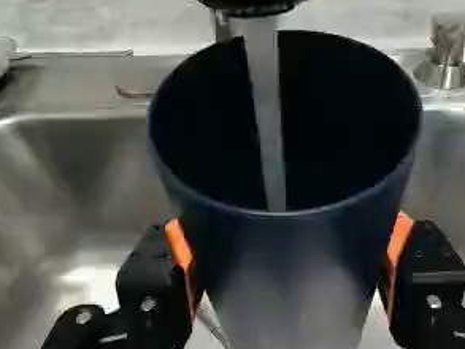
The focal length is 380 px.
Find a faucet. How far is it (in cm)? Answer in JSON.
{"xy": [443, 69], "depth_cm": 35.2}
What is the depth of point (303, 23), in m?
0.41
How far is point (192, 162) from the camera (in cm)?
13.5
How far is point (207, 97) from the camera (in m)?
0.14
